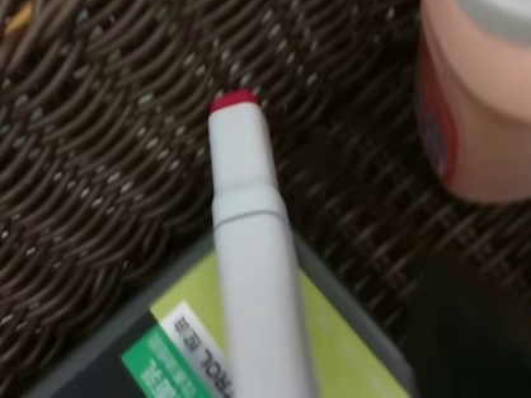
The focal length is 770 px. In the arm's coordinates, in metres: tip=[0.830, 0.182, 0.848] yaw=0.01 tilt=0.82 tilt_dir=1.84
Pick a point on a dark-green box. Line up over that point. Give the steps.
Dark-green box: at (194, 347)
Spot straight below the gripper: (222, 303)
Offset right in the image: about -0.014 m
Offset up in the image: about -0.005 m
Image right, in the arm's axes = (cos(yaw), sin(yaw)) = (cos(0.01), sin(0.01)) = (1.000, 0.010)
Image up, in the arm's axes = (-sin(yaw), cos(yaw)) = (-0.010, 1.000)
Move = offset right * image right + offset up * image up = -0.014 * (1.000, 0.010) + (-0.005) * (-0.010, 1.000) = (-0.014, -0.005) m
New position = tip + move = (0.830, 0.182) + (-0.014, -0.005) = (0.816, 0.177) m
Length of the move = sqrt((-0.014)^2 + (-0.005)^2) = 0.015 m
Already lined up (within 0.02 m)? 0.015 < 0.02, so yes
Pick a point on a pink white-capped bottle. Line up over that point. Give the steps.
Pink white-capped bottle: at (493, 18)
Spot straight below the gripper: (222, 303)
Offset right in the image: about 0.049 m
Offset up in the image: about 0.035 m
Image right, in the arm's axes = (cos(yaw), sin(yaw)) = (cos(0.01), sin(0.01)) = (1.000, 0.010)
Image up, in the arm's axes = (-sin(yaw), cos(yaw)) = (-0.010, 1.000)
Move = offset right * image right + offset up * image up = 0.049 * (1.000, 0.010) + 0.035 * (-0.010, 1.000) = (0.049, 0.035) m
New position = tip + move = (0.830, 0.182) + (0.049, 0.035) = (0.879, 0.217) m
Length of the move = sqrt(0.049^2 + 0.035^2) = 0.060 m
Already lined up (within 0.02 m)? 0.060 >= 0.02, so no
